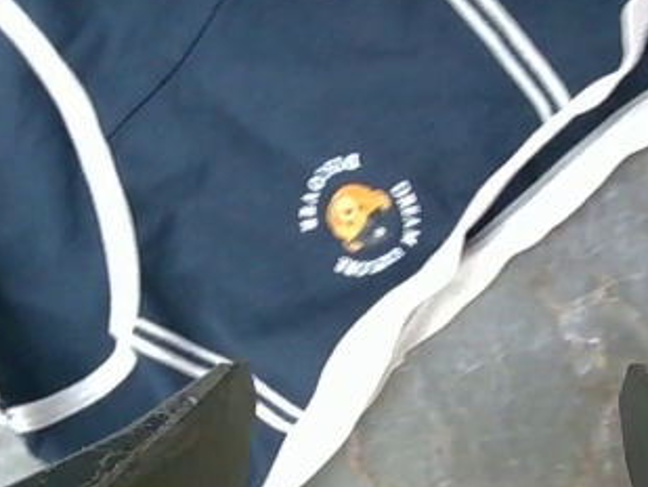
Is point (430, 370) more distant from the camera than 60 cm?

no

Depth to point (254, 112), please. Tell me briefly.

That's 26.4 cm.

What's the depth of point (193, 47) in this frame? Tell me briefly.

About 26.5 cm from the camera.

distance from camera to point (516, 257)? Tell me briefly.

About 25.3 cm from the camera.

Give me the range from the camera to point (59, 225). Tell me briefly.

28.9 cm or so.

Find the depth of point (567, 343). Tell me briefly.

The camera is 25.5 cm from point (567, 343).

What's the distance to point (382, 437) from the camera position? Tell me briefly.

The depth is 27.8 cm.

